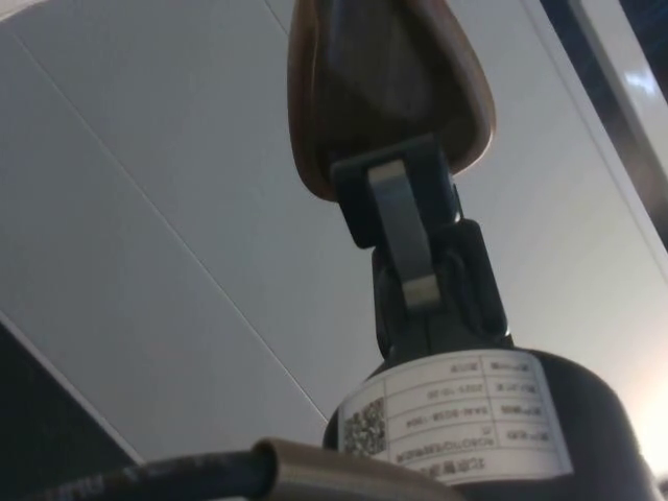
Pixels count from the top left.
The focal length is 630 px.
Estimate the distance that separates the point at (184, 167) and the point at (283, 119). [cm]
around 22.0 cm
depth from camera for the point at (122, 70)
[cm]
around 118.2 cm
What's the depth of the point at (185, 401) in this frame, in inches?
around 54.9 in
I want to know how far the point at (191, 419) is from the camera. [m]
around 1.404 m
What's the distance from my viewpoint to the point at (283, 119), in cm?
around 120.1 cm
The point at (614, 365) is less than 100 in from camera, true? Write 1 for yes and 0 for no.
1
